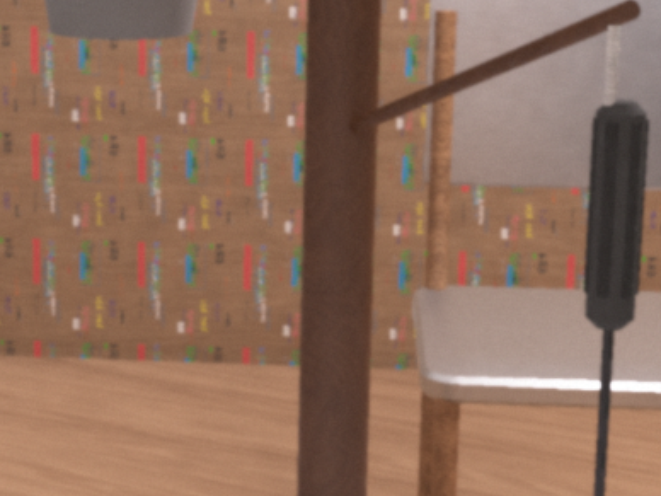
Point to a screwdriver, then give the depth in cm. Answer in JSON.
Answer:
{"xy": [614, 242], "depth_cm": 49.2}

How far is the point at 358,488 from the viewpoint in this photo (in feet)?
2.225

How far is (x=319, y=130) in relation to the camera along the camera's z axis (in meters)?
0.645

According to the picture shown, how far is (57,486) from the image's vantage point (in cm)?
285.7

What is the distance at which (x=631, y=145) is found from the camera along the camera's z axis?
0.486 m

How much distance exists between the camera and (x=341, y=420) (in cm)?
66.8

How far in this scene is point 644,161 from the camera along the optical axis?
49.2cm

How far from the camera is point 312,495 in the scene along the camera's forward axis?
67.6 cm

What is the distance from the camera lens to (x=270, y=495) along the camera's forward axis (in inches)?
112.26

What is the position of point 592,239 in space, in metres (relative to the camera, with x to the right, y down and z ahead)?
(0.072, -0.002, 0.496)

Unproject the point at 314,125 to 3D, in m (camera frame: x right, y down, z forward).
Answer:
(-0.006, -0.045, 0.647)
